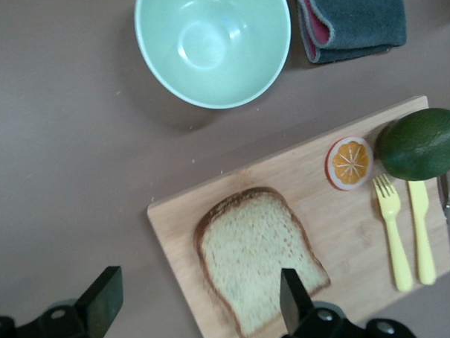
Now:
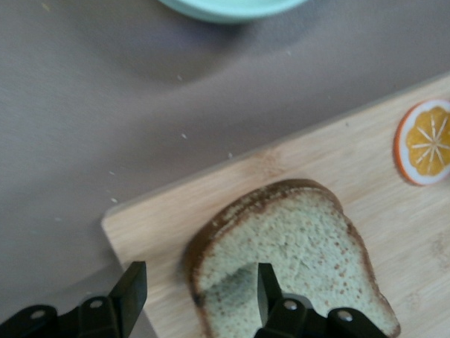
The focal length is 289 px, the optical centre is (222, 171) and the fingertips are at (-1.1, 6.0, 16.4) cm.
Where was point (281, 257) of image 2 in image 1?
[250, 233]
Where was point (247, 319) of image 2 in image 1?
[230, 269]
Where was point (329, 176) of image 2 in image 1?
[283, 185]
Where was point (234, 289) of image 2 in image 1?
[222, 251]
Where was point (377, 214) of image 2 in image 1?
[316, 208]
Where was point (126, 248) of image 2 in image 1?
[160, 227]
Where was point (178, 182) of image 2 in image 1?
[190, 188]
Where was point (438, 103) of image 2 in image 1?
[353, 138]
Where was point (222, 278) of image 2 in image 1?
[215, 244]
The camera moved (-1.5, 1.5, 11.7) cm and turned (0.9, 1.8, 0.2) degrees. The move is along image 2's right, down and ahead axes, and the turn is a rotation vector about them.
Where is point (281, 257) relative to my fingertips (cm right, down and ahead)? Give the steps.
Same point in image 1: (250, 233)
Lens distortion: small
With the camera's turn undone = (250, 233) rotated by (-0.9, -1.8, -0.2) degrees = (241, 238)
Shift in x = 241 − 281 = -40 px
Pixels from centre = 241 − 222 = 19 px
Depth = (focal length × move right − pixels from centre × move ahead) / shift = (289 × (-1.5) − 19 × 11.7) / (-40) = (-433.5 − 222.3) / (-40) = -655.8 / (-40) = 16.4 cm
Right of the camera = (x − centre x) × depth / focal length = (281 − 222) × 16.4 / 289 = 3.3 cm
Down from the camera = (y − centre y) × depth / focal length = (257 − 171) × 16.4 / 289 = 4.9 cm
Offset = (right, down, depth) − fingertips = (3.3, 4.9, 16.4) − (-1.1, 6.0, 16.4) = (4.4, -1.1, 0.0) cm
Is that point where the fingertips would close? maybe
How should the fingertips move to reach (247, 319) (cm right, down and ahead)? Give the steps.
Same point in image 1: (230, 269)
Lens distortion: small
With the camera's turn undone = (230, 269) rotated by (-0.9, -1.8, -0.2) degrees = (221, 274)
Shift in y = 274 − 319 = -45 px
Pixels from centre = 274 − 171 = 103 px
Depth = (focal length × move down − pixels from centre × move ahead) / shift = (289 × 1.5 − 103 × 11.7) / (-45) = (433.5 − 1205.1) / (-45) = -771.6 / (-45) = 17.1 cm
Right of the camera = (x − centre x) × depth / focal length = (247 − 222) × 17.1 / 289 = 1.5 cm
Down from the camera = (y − centre y) × depth / focal length = (319 − 171) × 17.1 / 289 = 8.8 cm
Offset = (right, down, depth) − fingertips = (1.5, 8.8, 17.1) − (-1.1, 6.0, 16.4) = (2.6, 2.8, 0.7) cm
Is that point where the fingertips would close? no
